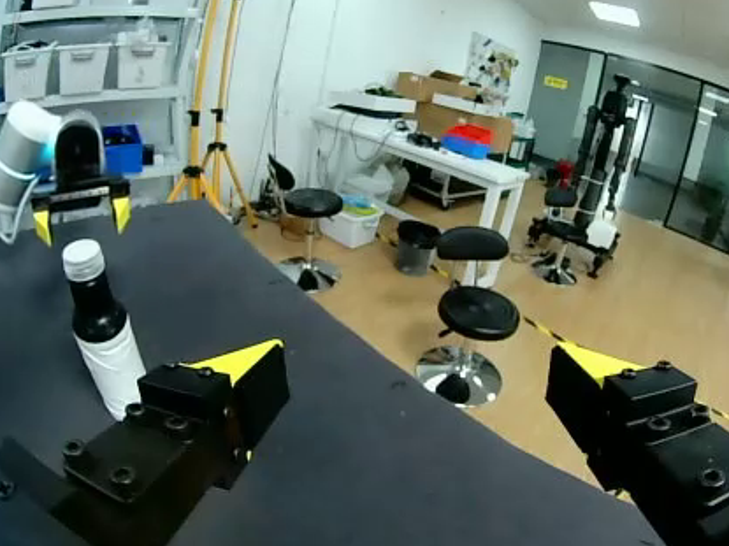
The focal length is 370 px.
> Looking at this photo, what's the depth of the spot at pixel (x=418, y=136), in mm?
2044 millimeters
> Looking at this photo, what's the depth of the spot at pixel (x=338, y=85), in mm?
2708 millimeters
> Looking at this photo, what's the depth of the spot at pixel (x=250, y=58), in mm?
2142 millimeters
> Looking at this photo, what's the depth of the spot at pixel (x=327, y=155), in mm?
2903 millimeters
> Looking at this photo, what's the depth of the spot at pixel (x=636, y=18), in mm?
2500 millimeters
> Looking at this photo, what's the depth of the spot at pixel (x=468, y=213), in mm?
3345 millimeters
